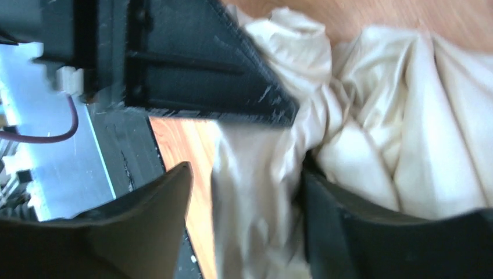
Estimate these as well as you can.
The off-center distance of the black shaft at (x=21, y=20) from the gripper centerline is 3.2 in left.
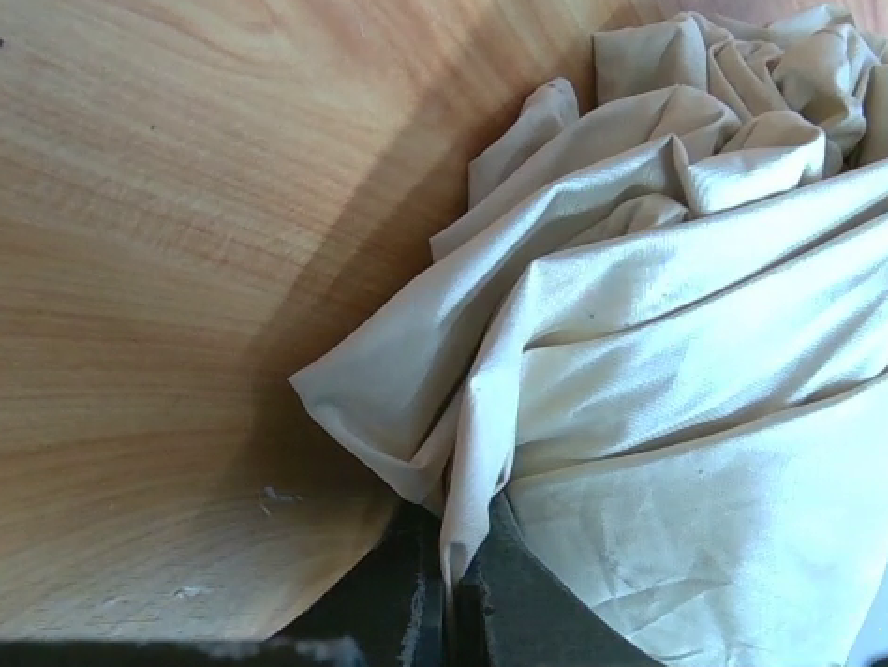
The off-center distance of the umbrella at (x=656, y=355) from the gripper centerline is 1.1 in right.
